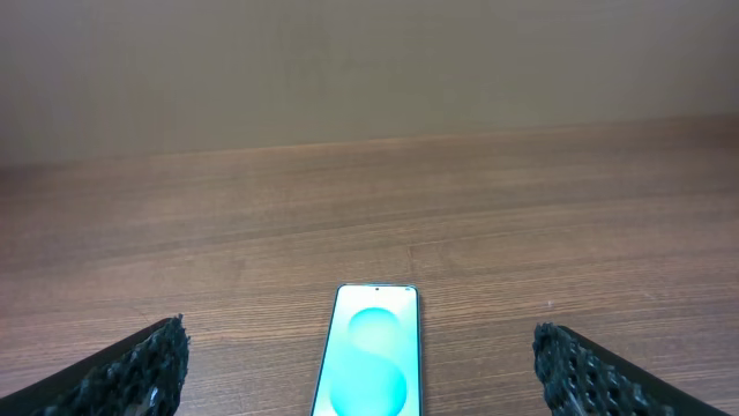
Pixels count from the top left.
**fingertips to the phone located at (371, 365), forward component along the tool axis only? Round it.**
That'd be 0.12 m.

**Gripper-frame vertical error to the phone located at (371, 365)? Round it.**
You'd move 0.14 m down.

